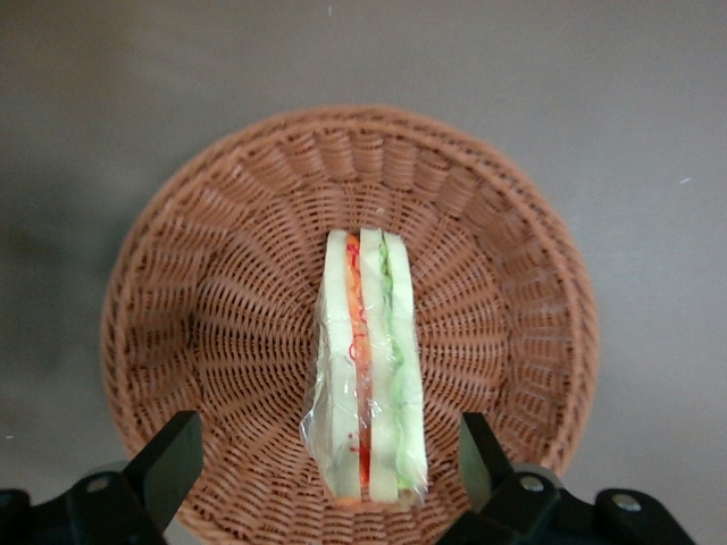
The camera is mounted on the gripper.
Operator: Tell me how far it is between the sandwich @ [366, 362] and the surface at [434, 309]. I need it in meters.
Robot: 0.085 m
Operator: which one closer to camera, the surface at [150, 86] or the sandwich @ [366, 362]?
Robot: The sandwich @ [366, 362]
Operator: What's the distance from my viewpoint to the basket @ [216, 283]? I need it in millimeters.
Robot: 297 mm
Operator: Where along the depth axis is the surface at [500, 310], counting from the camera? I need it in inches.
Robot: 11.7 in
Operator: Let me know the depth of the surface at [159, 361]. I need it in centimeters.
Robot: 28.4 cm
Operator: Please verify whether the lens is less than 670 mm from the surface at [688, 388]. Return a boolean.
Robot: True
